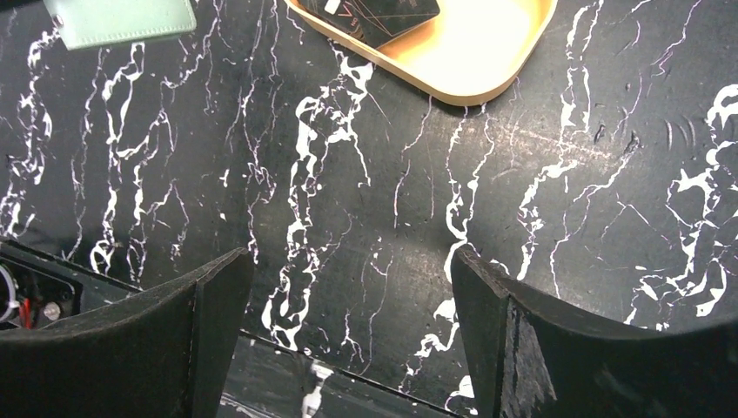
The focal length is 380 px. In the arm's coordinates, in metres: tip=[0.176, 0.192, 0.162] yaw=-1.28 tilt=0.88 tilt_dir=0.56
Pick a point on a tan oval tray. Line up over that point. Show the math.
Tan oval tray: at (459, 57)
Spot straight below the gripper: (416, 229)
Gap right in the image ≈ 0.034 m
Gap up in the image ≈ 0.127 m
Image right, in the arm's axes = (cos(yaw), sin(yaw)) = (cos(-1.28), sin(-1.28)) = (0.287, -0.958)
Image up, in the arm's axes = (-sin(yaw), cos(yaw)) = (0.958, 0.287)
Move = gap right × image right + gap up × image up = 0.034 × (0.287, -0.958) + 0.127 × (0.958, 0.287) = (0.131, 0.004) m
Target = tip + move = (0.176, 0.192) + (0.131, 0.004) = (0.307, 0.196) m
Distance to move = √(0.131² + 0.004²) = 0.131 m
Lined up to begin with (within 0.02 m)? 0.131 ≥ 0.02, so no
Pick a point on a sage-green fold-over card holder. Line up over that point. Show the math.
Sage-green fold-over card holder: at (96, 22)
Spot straight below the gripper: (416, 229)
Gap right in the image ≈ -0.186 m
Gap up in the image ≈ 0.137 m
Image right, in the arm's axes = (cos(yaw), sin(yaw)) = (cos(-1.28), sin(-1.28)) = (0.287, -0.958)
Image up, in the arm's axes = (-sin(yaw), cos(yaw)) = (0.958, 0.287)
Move = gap right × image right + gap up × image up = -0.186 × (0.287, -0.958) + 0.137 × (0.958, 0.287) = (0.078, 0.218) m
Target = tip + move = (0.176, 0.192) + (0.078, 0.218) = (0.254, 0.410) m
Distance to move = √(0.078² + 0.218²) = 0.232 m
Lined up to begin with (within 0.02 m)? 0.232 ≥ 0.02, so no
